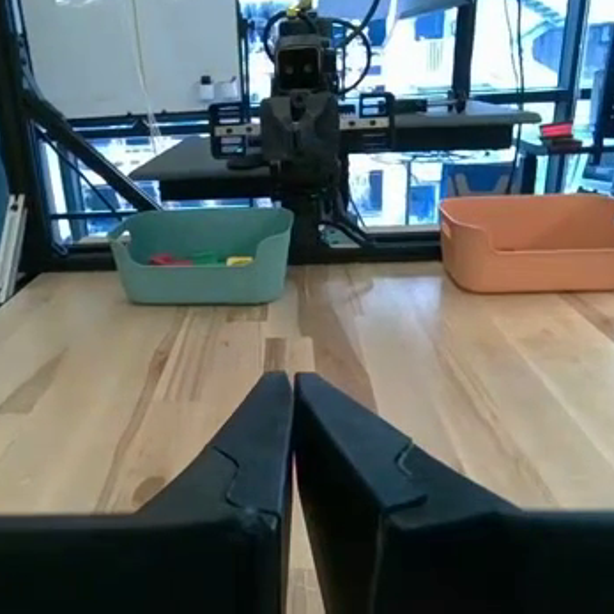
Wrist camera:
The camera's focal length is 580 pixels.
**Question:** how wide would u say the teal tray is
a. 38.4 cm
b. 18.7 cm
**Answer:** b

